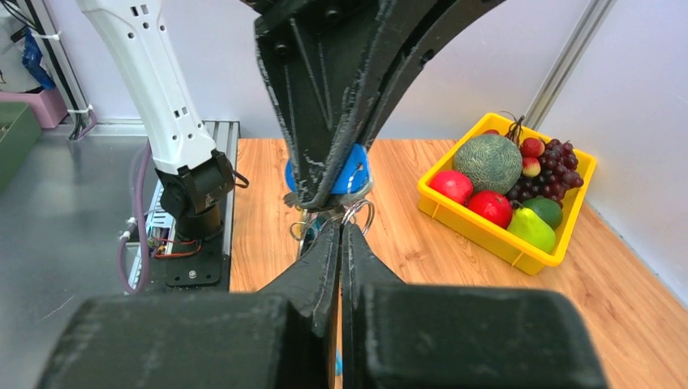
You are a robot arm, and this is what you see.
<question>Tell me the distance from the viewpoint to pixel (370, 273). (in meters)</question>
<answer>0.091 meters</answer>
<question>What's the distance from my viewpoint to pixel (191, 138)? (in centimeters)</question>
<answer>41.0 centimeters</answer>
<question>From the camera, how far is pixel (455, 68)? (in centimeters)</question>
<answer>76.1 centimeters</answer>
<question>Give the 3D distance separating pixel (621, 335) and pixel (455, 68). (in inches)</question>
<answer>22.4 inches</answer>
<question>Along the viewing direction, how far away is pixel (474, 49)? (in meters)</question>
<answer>0.736 meters</answer>
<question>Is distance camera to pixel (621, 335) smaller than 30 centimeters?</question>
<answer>no</answer>
